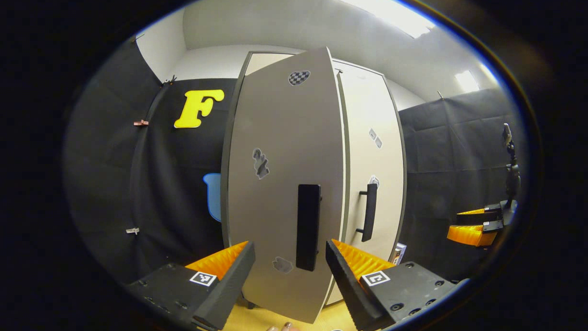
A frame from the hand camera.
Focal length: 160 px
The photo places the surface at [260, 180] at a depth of 291 mm.
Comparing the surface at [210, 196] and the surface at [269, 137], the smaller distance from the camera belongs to the surface at [269, 137].
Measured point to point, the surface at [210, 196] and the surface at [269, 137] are 665 mm apart.
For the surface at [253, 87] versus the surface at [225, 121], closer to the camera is the surface at [253, 87].
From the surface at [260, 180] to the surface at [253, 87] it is 278 mm.
